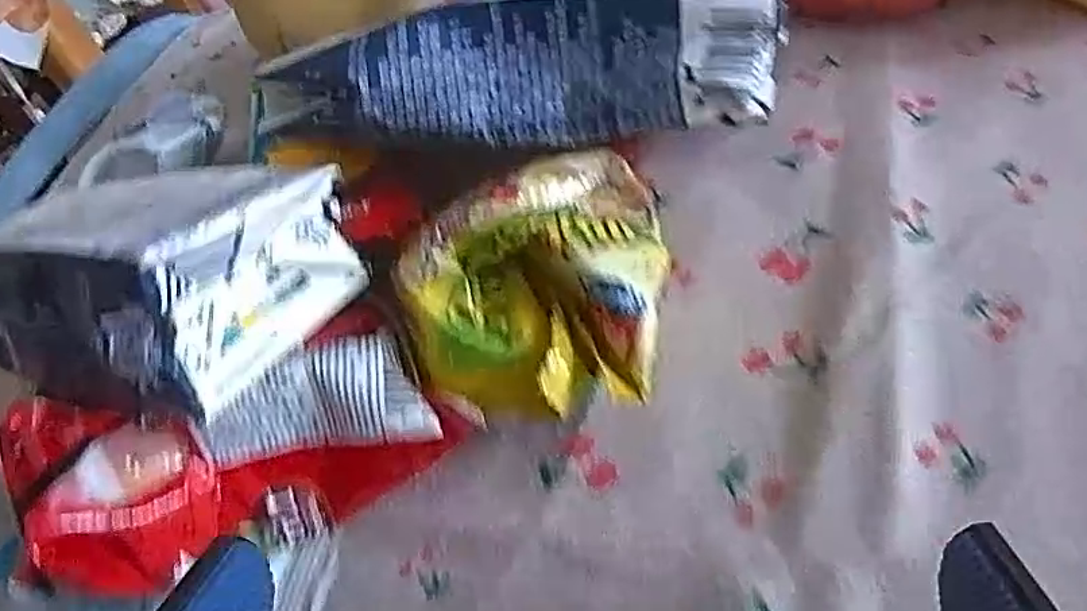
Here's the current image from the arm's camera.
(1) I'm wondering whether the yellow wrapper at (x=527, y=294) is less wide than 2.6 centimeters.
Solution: no
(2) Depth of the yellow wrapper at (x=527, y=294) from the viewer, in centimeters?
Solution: Roughly 16.6 centimeters.
